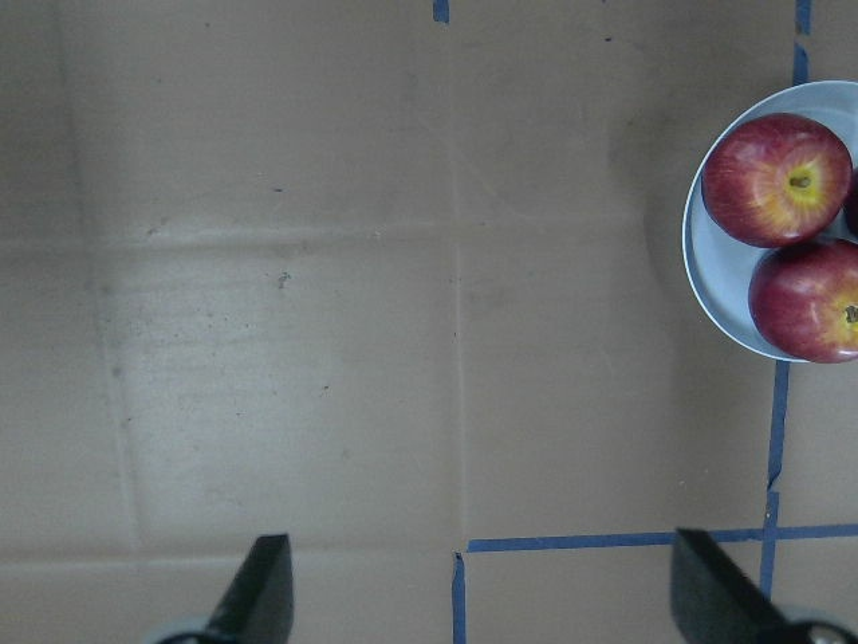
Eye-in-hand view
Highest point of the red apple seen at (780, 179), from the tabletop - 7.2 cm.
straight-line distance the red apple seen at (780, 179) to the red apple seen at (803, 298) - 7.4 cm.
